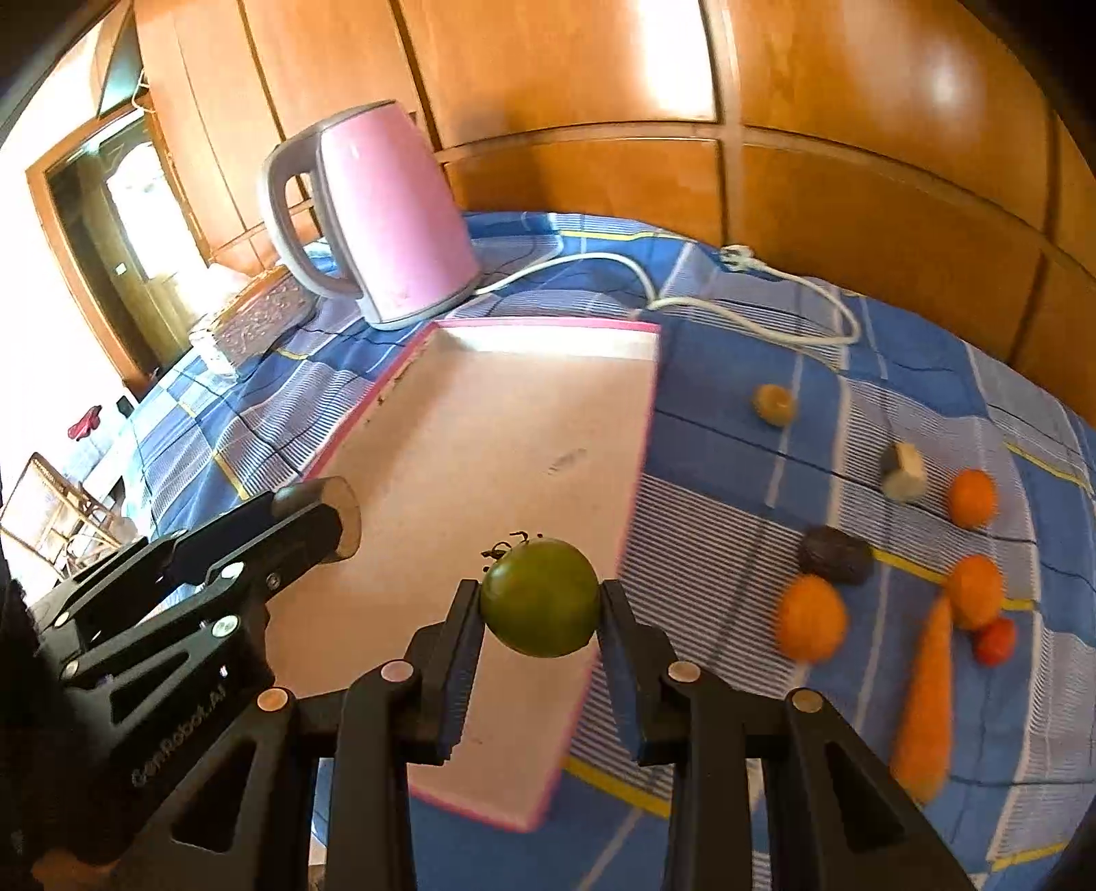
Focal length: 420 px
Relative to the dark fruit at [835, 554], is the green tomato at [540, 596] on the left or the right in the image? left
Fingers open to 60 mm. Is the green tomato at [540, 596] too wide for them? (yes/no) no
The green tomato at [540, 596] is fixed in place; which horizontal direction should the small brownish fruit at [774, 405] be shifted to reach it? left
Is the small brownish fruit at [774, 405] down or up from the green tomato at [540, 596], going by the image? up
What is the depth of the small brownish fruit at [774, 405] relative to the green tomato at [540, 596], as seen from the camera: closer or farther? farther
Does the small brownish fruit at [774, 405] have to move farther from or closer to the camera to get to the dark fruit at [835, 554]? closer
